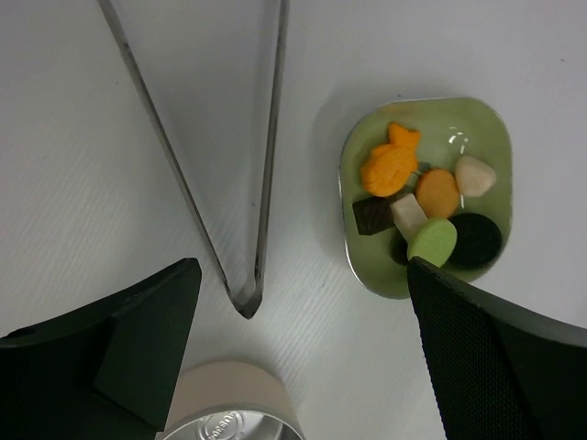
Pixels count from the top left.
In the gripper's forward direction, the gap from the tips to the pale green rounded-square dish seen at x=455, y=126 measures 15.2 centimetres.
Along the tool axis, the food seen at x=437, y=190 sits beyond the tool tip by 12.4 centimetres.
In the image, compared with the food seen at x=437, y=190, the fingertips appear lower.
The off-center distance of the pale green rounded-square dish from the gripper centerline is 11.8 centimetres right.
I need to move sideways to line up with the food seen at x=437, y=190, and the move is 10.9 centimetres right.
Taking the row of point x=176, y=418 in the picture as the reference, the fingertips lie above it.
